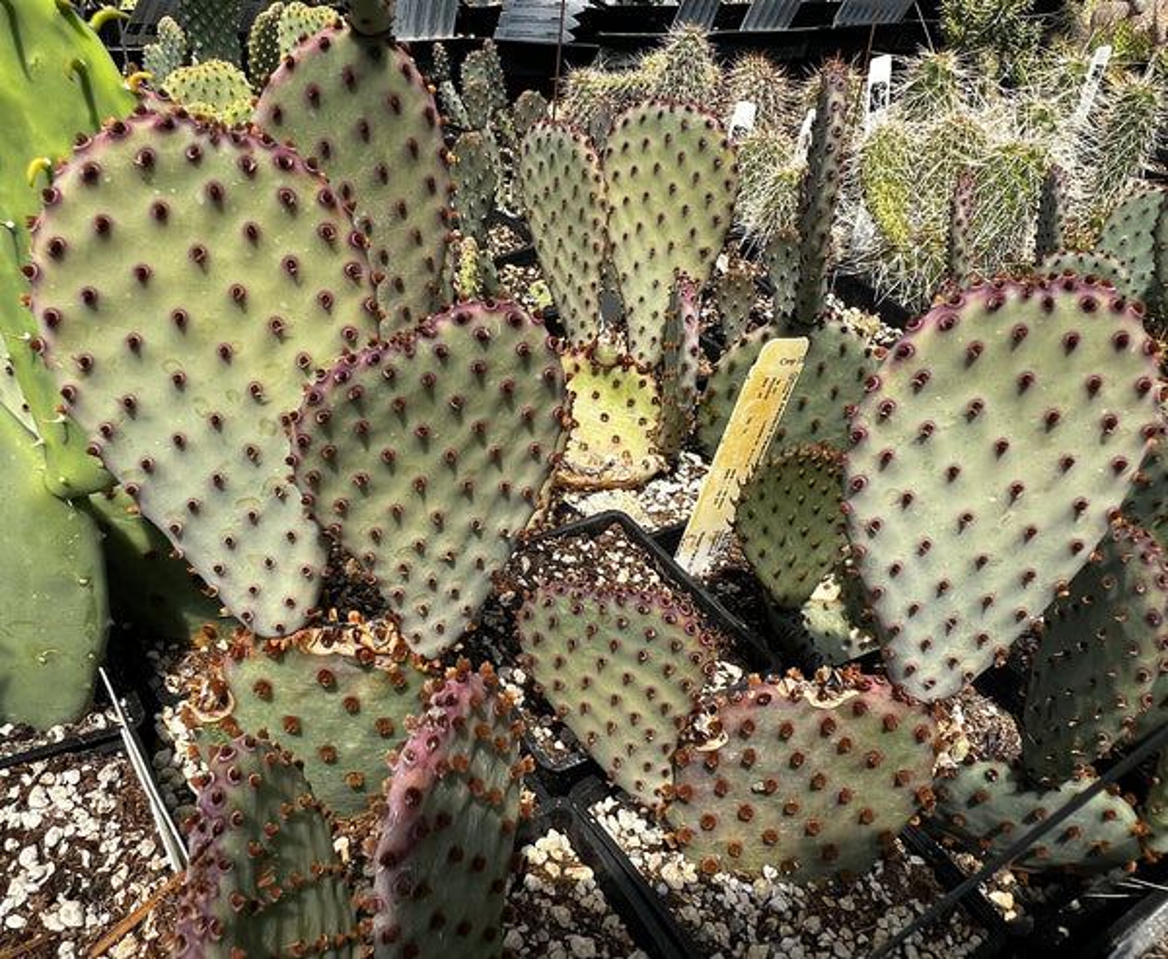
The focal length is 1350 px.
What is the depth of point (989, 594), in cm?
36.8
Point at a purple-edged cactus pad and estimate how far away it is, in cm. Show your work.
Position in the image: (203, 339)
Edge pixels: (160, 117), (257, 631)
Span in the image = sqrt((257 - 160)^2 + (631 - 117)^2) = 523 px
Real span ≈ 13.5 cm
Distance = focal length * real span / span in the image = 1350 * 13.5 / 523 = 34.8 cm
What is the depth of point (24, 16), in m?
0.333
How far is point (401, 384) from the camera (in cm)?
34.5
